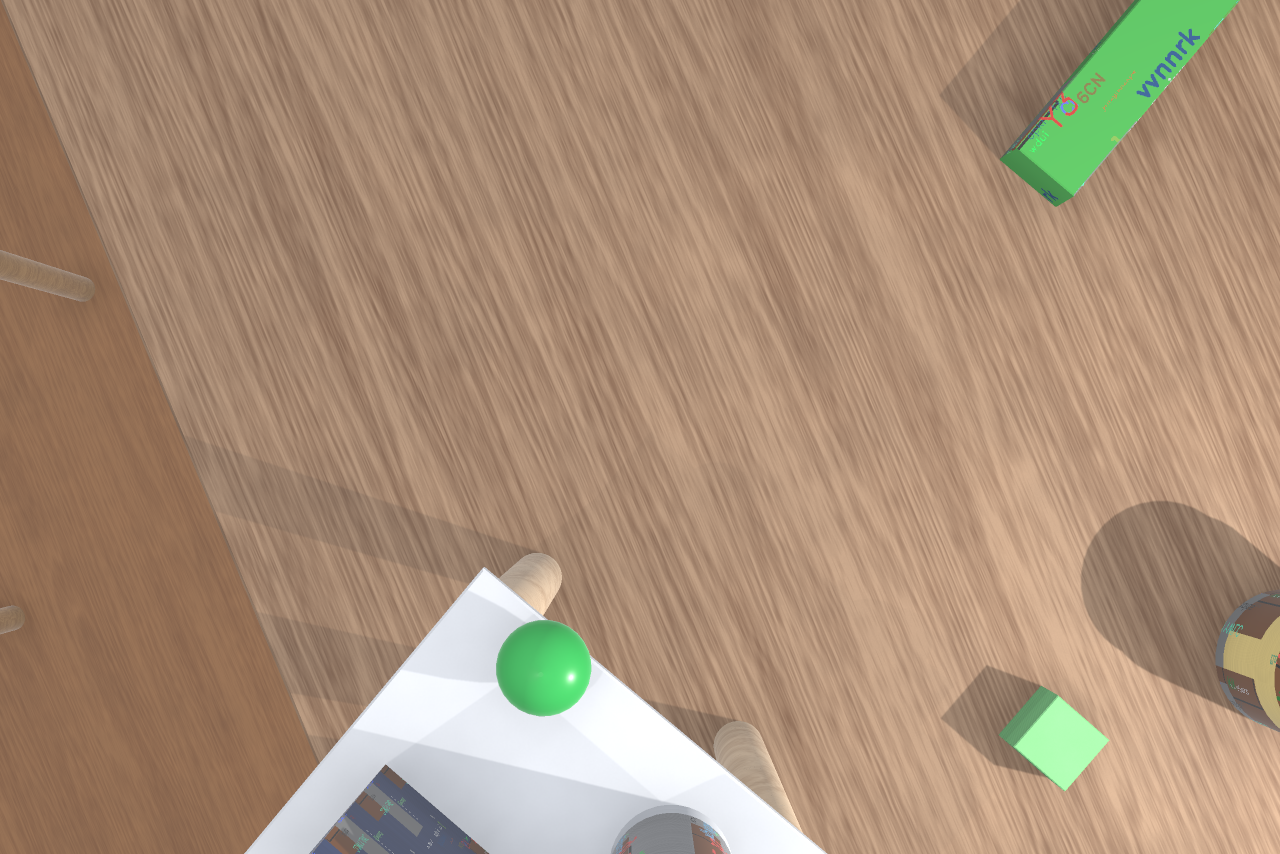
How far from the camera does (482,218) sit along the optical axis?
3.066 feet

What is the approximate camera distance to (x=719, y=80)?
936 millimetres

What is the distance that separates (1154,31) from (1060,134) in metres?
0.080

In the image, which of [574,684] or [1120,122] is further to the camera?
[1120,122]

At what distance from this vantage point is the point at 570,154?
0.935 meters

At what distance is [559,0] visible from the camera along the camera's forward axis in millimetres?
937

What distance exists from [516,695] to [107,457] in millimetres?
1300

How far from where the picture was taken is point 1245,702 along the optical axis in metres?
0.893

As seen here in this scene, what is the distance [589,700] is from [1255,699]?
43.3 centimetres

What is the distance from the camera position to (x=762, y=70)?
3.071ft

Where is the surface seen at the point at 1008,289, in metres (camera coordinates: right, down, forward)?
(0.219, -0.082, 0.934)

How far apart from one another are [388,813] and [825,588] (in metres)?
0.404

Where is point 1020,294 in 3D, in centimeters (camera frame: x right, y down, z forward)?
(22.6, -7.9, 93.4)

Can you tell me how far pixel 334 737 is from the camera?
3.048ft

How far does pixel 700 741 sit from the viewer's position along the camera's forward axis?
0.929 m

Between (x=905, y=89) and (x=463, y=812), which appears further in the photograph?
(x=905, y=89)

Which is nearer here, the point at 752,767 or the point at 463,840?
the point at 463,840

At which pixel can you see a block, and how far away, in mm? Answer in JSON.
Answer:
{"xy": [1053, 737], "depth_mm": 891}
